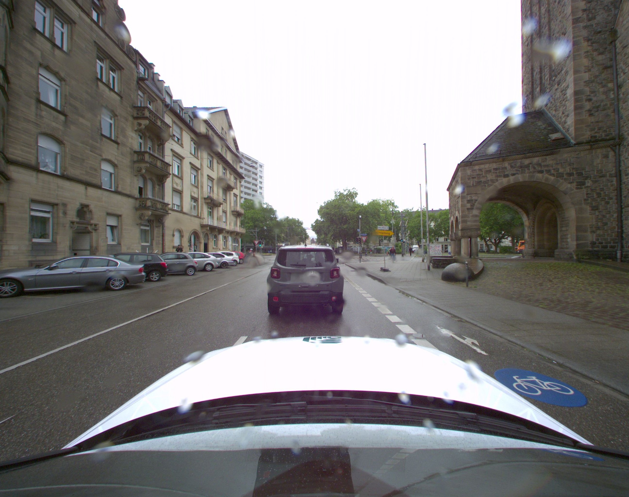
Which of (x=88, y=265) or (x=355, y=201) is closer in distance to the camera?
(x=88, y=265)

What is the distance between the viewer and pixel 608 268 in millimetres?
10378

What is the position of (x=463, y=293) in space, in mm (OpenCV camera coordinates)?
(4696, 1482, 7637)

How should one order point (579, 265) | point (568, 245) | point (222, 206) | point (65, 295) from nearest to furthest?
point (65, 295)
point (579, 265)
point (568, 245)
point (222, 206)

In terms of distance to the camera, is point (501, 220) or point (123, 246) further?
point (501, 220)

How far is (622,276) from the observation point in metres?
8.61

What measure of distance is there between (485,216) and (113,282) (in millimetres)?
67394

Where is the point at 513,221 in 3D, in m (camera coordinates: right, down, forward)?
(46.81, -6.00, 56.64)

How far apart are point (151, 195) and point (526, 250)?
105 ft

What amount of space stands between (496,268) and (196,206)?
30.0 meters

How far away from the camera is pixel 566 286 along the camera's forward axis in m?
7.64

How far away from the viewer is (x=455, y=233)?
18.1 m

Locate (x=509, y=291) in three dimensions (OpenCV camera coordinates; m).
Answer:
(6.15, 1.42, 7.59)

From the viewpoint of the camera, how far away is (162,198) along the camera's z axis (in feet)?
72.2

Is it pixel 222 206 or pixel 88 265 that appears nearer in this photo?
pixel 88 265

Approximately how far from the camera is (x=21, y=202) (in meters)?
11.5

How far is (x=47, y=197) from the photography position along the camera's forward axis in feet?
41.2

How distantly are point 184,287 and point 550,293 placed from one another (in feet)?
44.2

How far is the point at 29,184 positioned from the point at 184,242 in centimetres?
1417

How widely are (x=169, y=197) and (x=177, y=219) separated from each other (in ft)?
7.66

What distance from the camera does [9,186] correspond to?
1102cm

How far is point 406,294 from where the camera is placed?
26.8ft

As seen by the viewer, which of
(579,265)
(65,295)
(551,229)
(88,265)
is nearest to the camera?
(65,295)
